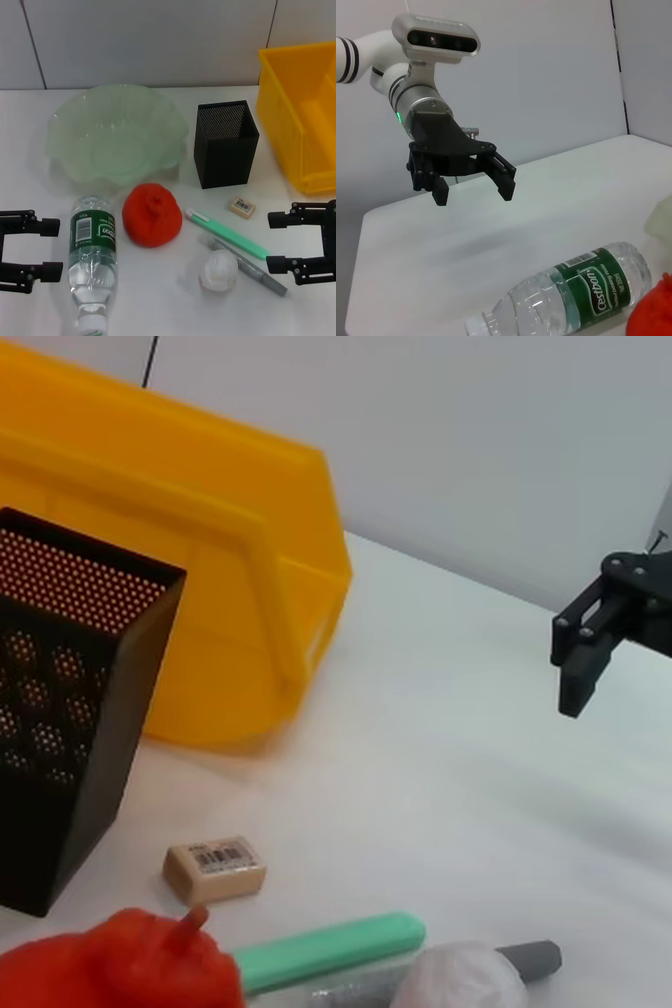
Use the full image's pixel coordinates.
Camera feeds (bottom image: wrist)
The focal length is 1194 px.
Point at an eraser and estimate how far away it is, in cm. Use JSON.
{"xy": [213, 869], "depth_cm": 44.1}
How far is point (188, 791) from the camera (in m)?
0.508
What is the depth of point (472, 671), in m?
0.723
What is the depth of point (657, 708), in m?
0.764
